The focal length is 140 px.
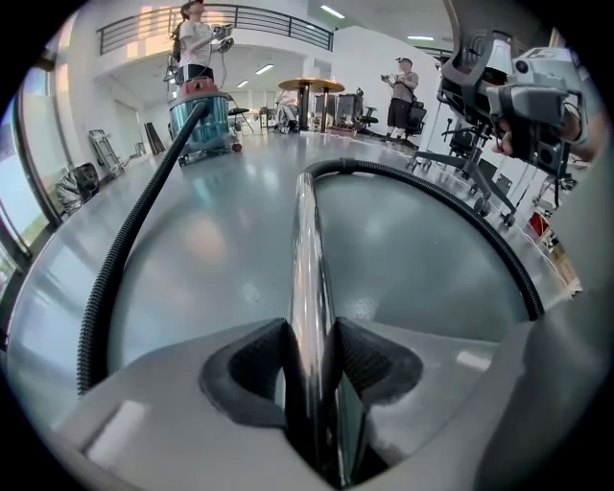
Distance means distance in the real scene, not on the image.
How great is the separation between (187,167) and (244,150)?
1.090ft

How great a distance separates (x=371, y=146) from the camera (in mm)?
1092

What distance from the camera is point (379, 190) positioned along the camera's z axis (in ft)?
1.140

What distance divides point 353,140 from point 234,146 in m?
1.235

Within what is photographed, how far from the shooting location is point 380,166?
401 mm

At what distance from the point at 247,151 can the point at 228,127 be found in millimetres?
217

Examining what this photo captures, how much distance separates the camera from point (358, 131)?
9.991ft

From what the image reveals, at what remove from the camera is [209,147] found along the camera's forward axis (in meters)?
0.561

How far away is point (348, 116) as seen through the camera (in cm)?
291.1

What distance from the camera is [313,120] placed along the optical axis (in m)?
3.664

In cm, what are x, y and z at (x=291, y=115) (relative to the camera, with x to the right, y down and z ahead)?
(-27.3, -191.0, 167.3)

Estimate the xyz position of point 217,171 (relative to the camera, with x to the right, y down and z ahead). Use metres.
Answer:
(-0.327, -0.266, 0.427)

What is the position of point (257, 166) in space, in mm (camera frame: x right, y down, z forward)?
(-180, -275, 444)

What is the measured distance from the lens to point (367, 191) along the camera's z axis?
33.5 centimetres

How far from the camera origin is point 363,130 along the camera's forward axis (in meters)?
3.091
